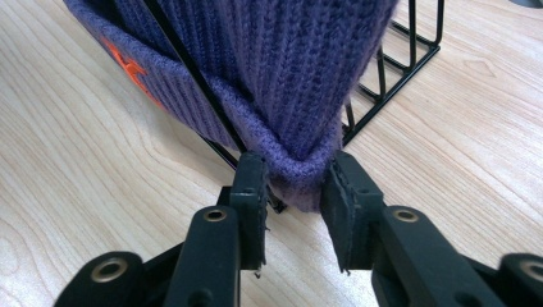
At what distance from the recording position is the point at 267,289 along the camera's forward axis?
0.136 metres

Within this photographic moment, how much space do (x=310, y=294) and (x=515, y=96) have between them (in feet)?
0.576

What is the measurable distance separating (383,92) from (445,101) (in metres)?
0.042

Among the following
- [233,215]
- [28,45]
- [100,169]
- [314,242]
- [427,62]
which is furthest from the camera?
[28,45]

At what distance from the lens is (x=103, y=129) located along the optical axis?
0.178m

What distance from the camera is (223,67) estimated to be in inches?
3.23

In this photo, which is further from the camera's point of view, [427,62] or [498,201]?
[427,62]

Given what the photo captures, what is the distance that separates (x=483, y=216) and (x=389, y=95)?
0.085 m

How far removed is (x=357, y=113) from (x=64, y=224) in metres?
0.182

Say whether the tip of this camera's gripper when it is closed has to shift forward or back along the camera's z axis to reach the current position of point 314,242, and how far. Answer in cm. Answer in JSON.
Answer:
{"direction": "forward", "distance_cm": 3.1}

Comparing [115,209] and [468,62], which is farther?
[468,62]

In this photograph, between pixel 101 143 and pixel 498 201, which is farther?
pixel 101 143

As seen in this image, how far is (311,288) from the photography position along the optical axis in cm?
13.5

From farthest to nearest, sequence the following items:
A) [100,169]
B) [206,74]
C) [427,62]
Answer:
[427,62] > [100,169] > [206,74]

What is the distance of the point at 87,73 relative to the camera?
0.198 meters

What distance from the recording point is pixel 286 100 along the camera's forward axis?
6.6 cm

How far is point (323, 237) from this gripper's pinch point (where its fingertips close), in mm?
53

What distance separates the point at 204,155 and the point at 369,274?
4.34 inches

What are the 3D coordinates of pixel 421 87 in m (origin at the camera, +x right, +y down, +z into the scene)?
(0.098, -0.043, 0.180)

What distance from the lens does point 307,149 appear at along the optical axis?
75mm

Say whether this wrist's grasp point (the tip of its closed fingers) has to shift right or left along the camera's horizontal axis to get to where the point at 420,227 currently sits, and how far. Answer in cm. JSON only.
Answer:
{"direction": "right", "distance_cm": 2.4}

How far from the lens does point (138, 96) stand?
0.187 meters

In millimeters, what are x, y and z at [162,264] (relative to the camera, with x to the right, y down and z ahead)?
(-24, 25, 61)

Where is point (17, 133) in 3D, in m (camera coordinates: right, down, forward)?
(-0.165, -0.013, 0.179)

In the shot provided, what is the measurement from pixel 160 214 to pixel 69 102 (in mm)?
108

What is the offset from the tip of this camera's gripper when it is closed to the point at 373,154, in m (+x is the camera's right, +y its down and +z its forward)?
(0.051, -0.006, 0.050)

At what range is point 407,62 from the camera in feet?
0.619
